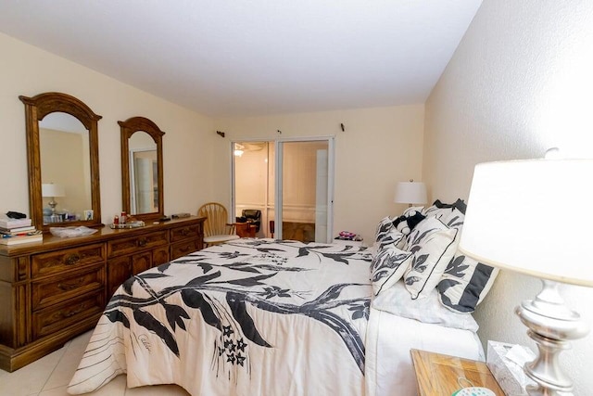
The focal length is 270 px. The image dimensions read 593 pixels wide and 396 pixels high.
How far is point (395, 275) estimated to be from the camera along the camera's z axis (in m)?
1.42

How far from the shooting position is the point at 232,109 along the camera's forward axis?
4055 mm

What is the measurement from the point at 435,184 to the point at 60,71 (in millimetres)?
3762

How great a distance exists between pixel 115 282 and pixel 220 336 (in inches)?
61.5

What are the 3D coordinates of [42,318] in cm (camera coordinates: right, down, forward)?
(-185, 88, 196)

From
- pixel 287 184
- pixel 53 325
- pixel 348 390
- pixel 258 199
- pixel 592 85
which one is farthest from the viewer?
pixel 258 199

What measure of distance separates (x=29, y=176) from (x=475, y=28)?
350 cm

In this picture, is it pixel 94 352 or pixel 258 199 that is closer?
pixel 94 352

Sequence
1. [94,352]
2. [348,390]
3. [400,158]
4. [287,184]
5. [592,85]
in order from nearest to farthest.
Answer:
[592,85], [348,390], [94,352], [400,158], [287,184]

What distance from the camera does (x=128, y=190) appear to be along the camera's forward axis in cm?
307

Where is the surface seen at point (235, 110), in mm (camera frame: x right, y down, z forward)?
(-927, -1330, 4102)

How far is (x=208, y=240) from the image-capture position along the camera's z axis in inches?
148

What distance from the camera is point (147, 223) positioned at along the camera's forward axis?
3125 mm

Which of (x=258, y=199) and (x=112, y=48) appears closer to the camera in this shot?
(x=112, y=48)

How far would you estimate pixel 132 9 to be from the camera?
1.72 meters

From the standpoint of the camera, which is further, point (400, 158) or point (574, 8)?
point (400, 158)

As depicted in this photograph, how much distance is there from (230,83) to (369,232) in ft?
8.99

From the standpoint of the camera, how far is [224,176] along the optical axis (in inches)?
182

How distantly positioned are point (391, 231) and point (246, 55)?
1947 millimetres

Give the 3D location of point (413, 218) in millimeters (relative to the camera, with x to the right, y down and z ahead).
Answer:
(921, 160, 2109)

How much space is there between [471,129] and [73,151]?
11.0 feet

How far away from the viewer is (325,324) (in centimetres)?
129

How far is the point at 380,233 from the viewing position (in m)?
2.45
